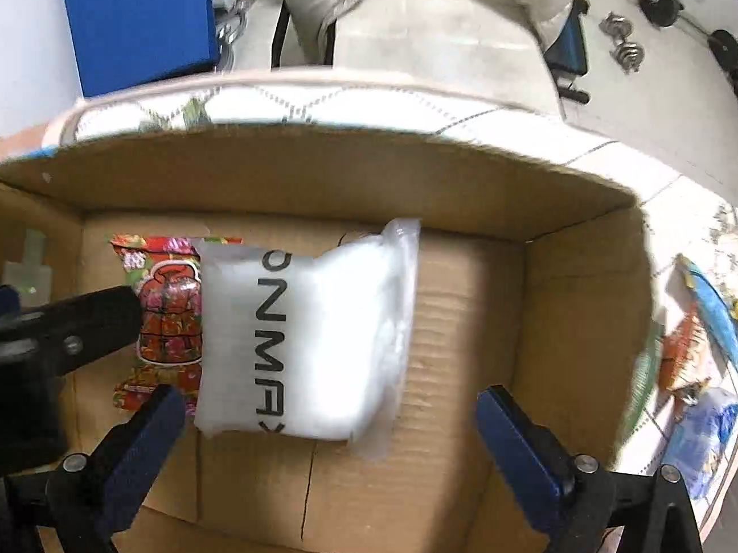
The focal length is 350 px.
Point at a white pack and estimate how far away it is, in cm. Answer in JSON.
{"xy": [308, 339], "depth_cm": 14.2}
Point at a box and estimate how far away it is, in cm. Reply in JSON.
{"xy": [582, 311], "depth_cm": 13.1}
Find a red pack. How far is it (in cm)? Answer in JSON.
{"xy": [163, 311], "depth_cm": 17.5}
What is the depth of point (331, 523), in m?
0.198
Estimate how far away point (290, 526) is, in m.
0.201
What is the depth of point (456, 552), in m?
0.190
